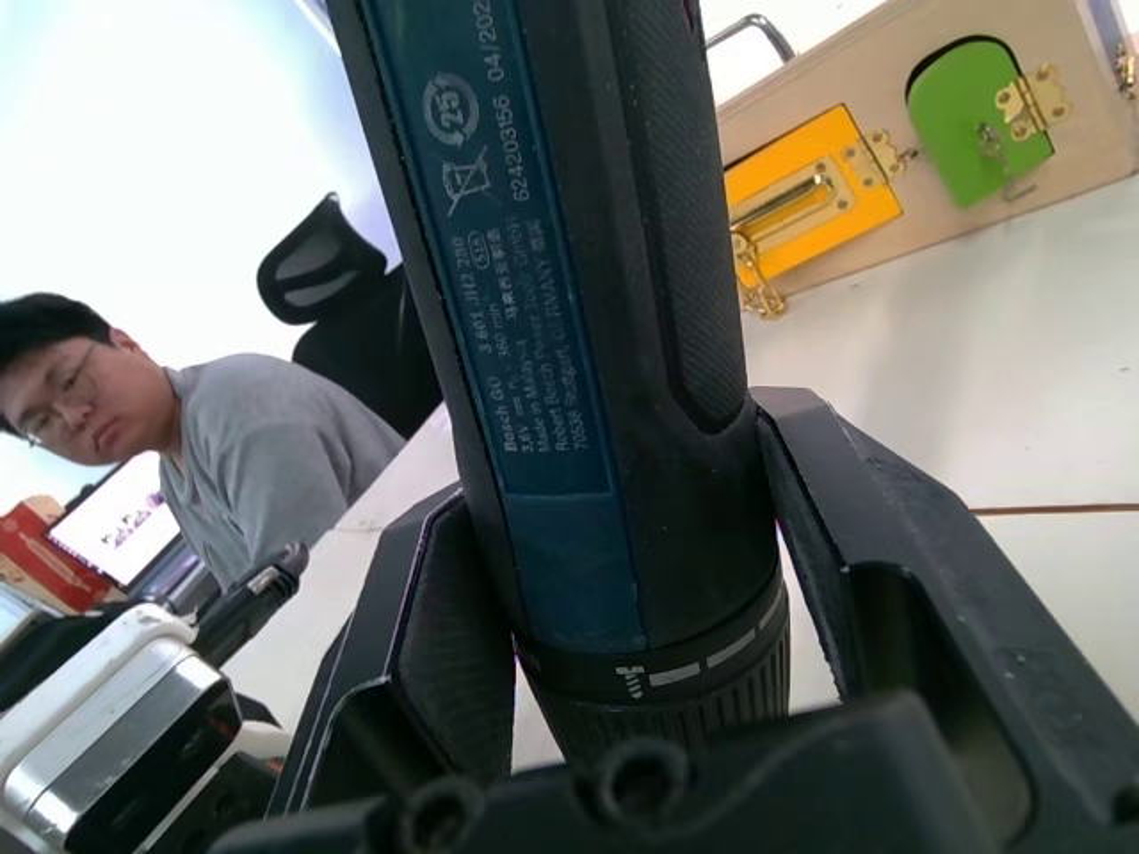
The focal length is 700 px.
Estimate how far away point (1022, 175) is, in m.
0.329
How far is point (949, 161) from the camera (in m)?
0.327
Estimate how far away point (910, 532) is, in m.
0.059
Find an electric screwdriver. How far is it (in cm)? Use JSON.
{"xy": [543, 141], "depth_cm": 5.9}
